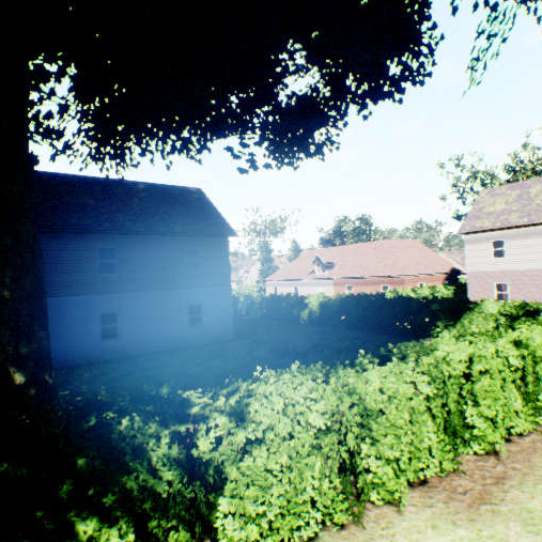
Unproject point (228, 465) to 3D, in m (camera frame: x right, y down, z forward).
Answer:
(-0.57, 2.55, 4.50)

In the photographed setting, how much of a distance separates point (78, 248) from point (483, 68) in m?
18.7

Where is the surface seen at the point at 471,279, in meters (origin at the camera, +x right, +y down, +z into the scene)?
(17.33, 0.72, 30.51)

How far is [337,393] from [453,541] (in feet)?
8.52

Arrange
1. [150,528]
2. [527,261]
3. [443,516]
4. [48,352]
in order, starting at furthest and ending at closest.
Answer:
[527,261] > [48,352] > [443,516] > [150,528]

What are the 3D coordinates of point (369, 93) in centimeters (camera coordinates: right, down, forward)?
(305, -555, 1076)

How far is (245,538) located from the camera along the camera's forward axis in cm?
443

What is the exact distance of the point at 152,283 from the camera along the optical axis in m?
19.6

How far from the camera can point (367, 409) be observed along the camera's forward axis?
5.53m

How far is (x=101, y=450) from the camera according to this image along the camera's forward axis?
13.7 feet

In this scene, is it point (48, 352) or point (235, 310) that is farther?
point (235, 310)

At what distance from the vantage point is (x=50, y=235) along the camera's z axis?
16713 millimetres

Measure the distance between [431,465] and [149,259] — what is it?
17130 millimetres

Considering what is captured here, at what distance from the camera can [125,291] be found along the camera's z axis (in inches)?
737

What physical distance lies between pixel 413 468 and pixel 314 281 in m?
40.6

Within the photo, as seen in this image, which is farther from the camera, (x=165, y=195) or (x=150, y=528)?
(x=165, y=195)

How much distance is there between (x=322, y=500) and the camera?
501cm

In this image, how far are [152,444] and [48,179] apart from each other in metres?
21.5

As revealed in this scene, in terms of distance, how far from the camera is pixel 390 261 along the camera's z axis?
3881 centimetres

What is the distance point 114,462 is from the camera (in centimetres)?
418

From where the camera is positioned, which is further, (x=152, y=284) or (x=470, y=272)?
(x=470, y=272)

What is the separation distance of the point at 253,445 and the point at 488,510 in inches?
164

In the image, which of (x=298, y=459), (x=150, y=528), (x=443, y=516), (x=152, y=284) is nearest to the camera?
(x=150, y=528)
